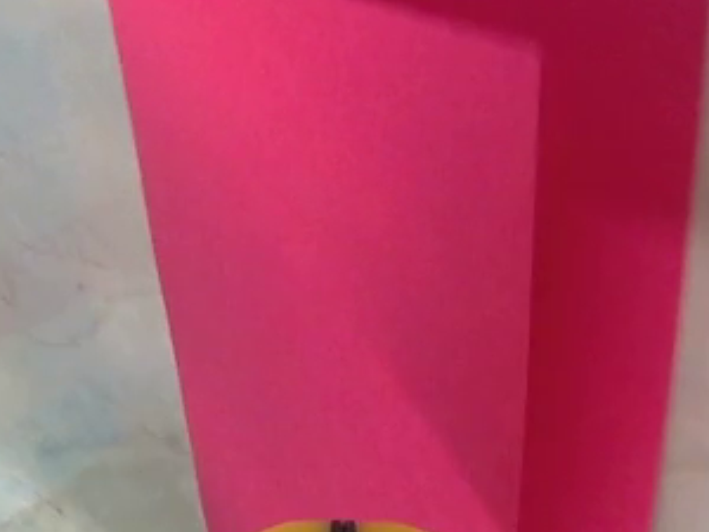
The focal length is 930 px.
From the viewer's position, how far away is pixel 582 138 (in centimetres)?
10.9

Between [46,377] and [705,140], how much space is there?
0.604ft

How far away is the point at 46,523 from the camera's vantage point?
0.28 m

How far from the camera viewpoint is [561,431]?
12.9cm

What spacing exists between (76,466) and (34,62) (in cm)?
11.4

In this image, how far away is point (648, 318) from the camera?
0.389ft

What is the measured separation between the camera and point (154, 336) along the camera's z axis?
7.82 inches

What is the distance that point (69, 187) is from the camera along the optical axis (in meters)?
0.20

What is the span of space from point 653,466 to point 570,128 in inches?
1.98

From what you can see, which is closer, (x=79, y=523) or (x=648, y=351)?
(x=648, y=351)

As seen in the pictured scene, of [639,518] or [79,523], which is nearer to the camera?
[639,518]

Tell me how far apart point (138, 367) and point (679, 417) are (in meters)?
0.12

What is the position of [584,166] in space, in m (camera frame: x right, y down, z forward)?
(0.027, -0.012, 0.111)

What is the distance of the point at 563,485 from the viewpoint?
13.3 centimetres

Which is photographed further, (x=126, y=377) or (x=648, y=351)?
(x=126, y=377)

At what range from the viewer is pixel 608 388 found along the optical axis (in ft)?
0.41

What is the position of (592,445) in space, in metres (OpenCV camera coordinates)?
(0.032, 0.024, 0.129)

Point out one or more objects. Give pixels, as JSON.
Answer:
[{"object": "sheet", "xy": [365, 216]}]
